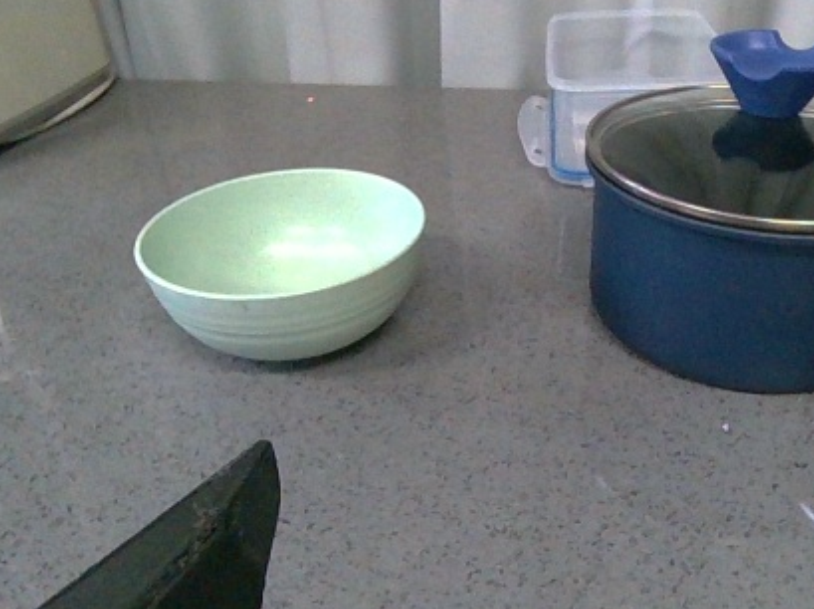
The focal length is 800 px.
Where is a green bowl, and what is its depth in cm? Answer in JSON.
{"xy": [279, 265], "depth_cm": 42.6}
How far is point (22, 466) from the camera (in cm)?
31.3
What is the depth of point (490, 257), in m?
0.46
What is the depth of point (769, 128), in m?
0.35
